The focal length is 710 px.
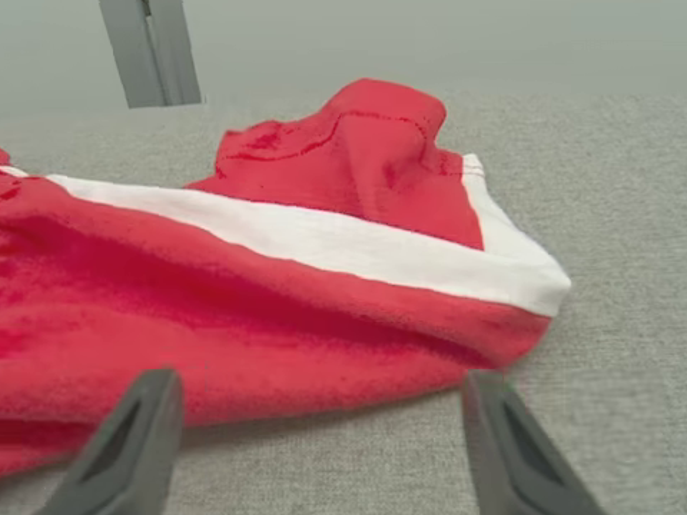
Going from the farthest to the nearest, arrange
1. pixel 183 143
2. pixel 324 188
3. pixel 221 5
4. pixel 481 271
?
pixel 221 5 → pixel 183 143 → pixel 324 188 → pixel 481 271

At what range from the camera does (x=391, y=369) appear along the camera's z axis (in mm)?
194

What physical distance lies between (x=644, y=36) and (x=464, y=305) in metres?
0.585

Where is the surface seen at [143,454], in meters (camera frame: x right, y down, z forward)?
(-0.025, 0.025, 0.086)

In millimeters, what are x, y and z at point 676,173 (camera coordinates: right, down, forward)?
(135, -33, 301)

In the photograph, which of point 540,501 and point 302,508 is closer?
point 540,501

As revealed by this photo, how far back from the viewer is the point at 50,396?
0.171m

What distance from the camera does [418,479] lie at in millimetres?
180

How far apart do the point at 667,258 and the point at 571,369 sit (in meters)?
0.069

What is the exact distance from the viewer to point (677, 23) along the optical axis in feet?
2.228

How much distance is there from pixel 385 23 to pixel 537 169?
0.411 metres

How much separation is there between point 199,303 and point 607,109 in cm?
24.3

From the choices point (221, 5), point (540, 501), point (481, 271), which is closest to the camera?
point (540, 501)

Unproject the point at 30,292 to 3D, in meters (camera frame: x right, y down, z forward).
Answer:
(-0.098, 0.011, 0.216)

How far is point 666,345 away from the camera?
8.50 inches

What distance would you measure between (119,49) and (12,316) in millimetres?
547

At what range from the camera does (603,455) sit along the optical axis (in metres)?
0.185

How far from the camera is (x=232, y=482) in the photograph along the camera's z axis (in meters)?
0.181

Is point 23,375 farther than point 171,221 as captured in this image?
No

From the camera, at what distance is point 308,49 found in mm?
688

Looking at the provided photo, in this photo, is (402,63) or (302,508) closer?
(302,508)

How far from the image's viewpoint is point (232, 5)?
666 mm

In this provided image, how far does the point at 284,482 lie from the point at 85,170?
207 mm
